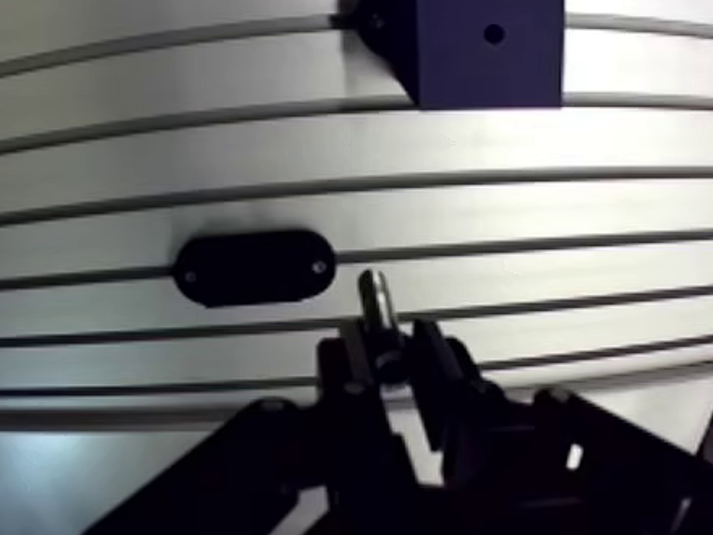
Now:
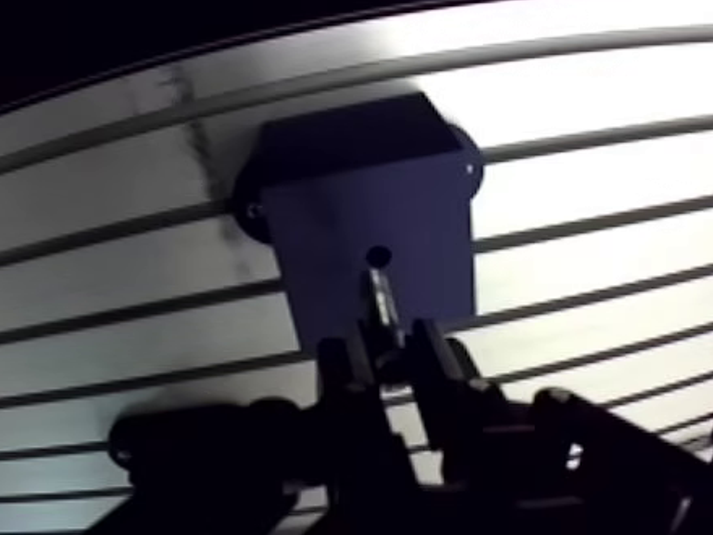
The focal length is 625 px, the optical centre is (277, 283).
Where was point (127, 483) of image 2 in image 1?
[178, 324]
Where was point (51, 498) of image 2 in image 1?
[89, 341]
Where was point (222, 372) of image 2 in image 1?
[309, 192]
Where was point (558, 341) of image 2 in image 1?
[605, 212]
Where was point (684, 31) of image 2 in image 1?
out of view
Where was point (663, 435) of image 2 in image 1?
[684, 348]
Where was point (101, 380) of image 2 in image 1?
[187, 188]
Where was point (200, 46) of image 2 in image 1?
out of view
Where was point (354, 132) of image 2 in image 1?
out of view
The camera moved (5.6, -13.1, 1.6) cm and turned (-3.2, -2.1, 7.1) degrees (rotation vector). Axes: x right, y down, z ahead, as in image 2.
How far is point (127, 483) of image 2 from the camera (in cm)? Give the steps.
Same point in image 1: (178, 324)
Lens distortion: too large to triangulate
Depth by eye ≈ 41.6 cm
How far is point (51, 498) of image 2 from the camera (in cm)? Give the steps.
Same point in image 1: (89, 341)
Lens distortion: too large to triangulate
Depth by eye ≈ 43.3 cm
